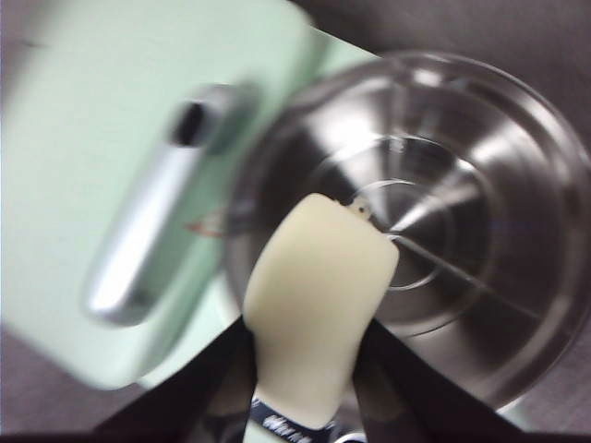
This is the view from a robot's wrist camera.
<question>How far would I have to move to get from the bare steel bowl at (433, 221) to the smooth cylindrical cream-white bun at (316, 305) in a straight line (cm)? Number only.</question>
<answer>15.0</answer>
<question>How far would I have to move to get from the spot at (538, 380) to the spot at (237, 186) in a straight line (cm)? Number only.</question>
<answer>14.3</answer>
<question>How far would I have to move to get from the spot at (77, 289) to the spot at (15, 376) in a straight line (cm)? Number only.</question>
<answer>19.0</answer>
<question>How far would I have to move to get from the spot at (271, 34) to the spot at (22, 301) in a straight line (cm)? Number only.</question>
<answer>22.2</answer>
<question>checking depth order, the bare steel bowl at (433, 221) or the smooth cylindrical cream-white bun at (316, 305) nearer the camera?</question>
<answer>smooth cylindrical cream-white bun</answer>
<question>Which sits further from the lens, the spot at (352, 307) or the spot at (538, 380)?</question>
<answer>spot at (538, 380)</answer>
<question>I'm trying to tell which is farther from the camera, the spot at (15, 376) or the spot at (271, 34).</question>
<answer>spot at (15, 376)</answer>
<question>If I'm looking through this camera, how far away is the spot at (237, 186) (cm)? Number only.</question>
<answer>17.8</answer>
